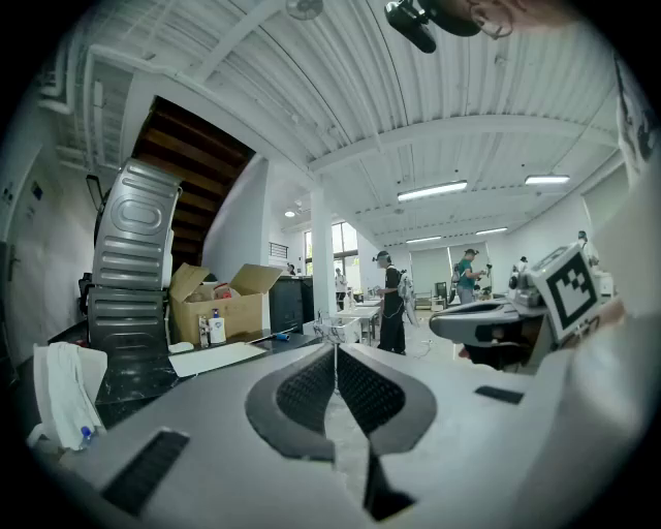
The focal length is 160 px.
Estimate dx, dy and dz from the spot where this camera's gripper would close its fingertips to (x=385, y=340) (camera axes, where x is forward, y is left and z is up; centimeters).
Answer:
(192.5, -75.5, -102.7)

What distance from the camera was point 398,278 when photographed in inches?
81.89

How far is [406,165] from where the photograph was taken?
2.039 meters

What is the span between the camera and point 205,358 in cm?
54.8

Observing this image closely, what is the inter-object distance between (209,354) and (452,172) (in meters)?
3.611

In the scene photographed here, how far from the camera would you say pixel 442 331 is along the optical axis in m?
0.159

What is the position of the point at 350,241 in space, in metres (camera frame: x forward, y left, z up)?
(4.832, -0.576, 0.749)

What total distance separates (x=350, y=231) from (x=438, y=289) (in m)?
3.686

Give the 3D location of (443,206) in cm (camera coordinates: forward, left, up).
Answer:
(316.3, -268.7, 142.6)

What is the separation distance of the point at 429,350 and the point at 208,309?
2.884m

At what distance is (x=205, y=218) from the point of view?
1.833 metres

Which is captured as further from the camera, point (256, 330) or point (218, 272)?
point (218, 272)

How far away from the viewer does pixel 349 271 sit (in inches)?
189.79

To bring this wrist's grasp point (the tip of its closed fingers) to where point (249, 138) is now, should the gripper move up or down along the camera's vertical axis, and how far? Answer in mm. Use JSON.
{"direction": "up", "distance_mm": 1340}

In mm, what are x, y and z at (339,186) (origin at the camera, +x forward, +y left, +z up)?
(2623, -125, 1416)

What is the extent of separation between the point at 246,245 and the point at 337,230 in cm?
376.2

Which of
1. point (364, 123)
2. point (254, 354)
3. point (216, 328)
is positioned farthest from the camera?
point (364, 123)

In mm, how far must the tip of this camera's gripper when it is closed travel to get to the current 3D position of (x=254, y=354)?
751

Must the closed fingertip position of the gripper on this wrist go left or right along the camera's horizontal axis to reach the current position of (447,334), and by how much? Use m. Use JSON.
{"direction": "right", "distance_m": 0.132}

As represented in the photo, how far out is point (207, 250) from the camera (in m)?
2.187

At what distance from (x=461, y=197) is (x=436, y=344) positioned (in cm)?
308.3

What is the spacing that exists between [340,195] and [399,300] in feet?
6.924

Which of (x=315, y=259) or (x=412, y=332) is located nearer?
(x=315, y=259)

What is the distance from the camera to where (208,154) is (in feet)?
4.144

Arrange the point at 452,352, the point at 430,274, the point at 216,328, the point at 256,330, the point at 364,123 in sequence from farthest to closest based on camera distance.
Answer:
the point at 430,274, the point at 452,352, the point at 364,123, the point at 256,330, the point at 216,328

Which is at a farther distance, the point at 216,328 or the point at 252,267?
the point at 252,267

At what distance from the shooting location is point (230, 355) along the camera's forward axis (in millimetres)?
602
